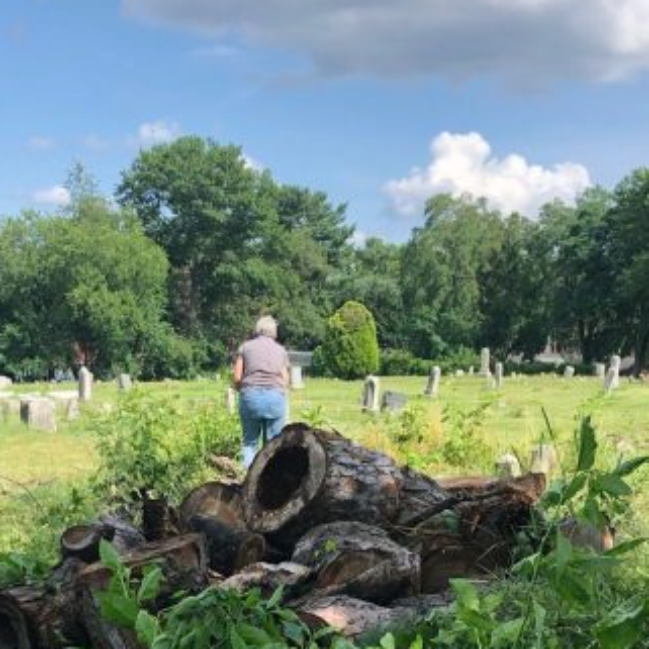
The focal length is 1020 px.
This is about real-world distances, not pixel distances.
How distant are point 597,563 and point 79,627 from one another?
248 cm

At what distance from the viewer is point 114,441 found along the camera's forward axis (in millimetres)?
8402

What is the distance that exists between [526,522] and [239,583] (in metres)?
1.92

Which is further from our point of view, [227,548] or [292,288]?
[292,288]

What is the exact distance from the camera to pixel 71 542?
4.81m

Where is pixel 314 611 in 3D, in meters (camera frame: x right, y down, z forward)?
(-0.04, 1.24, 4.30)

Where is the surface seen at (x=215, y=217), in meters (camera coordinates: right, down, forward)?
(-7.65, -7.41, 71.88)

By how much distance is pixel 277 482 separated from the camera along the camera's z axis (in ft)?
19.6

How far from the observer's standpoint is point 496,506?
568cm

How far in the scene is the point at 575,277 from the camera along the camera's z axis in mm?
64064

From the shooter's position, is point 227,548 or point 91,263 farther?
point 91,263

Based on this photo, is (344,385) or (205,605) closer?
(205,605)

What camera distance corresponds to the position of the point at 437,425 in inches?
422

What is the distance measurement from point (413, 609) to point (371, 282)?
6563 centimetres

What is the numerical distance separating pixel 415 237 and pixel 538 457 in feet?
195

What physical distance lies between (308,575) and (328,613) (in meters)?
0.56

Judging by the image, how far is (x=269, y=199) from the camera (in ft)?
244

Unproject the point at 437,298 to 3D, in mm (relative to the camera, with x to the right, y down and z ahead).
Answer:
(7170, -1599, 64863)

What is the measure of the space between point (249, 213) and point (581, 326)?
2435cm

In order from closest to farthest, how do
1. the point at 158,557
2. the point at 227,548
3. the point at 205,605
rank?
the point at 205,605
the point at 158,557
the point at 227,548

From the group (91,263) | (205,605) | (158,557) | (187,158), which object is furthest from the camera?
(187,158)

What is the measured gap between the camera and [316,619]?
13.9ft

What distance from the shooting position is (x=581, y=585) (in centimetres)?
281
